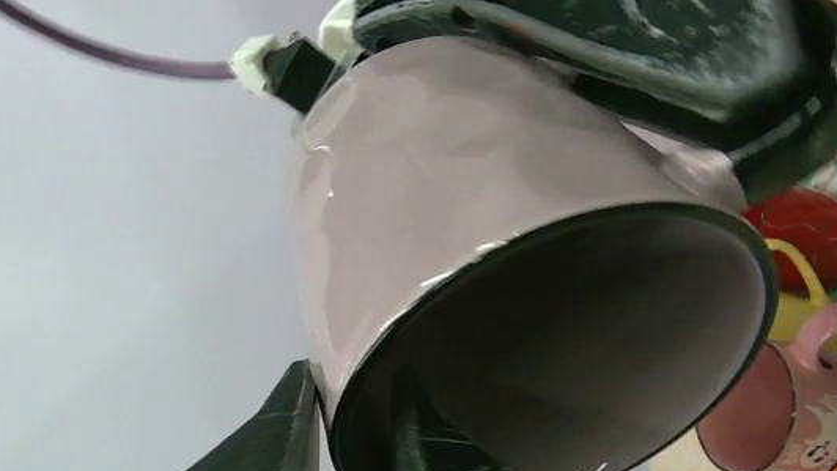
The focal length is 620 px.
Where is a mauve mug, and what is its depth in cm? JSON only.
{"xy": [568, 276], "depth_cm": 15.9}
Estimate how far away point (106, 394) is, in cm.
61.7
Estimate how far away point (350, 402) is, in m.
0.110
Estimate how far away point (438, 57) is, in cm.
14.3
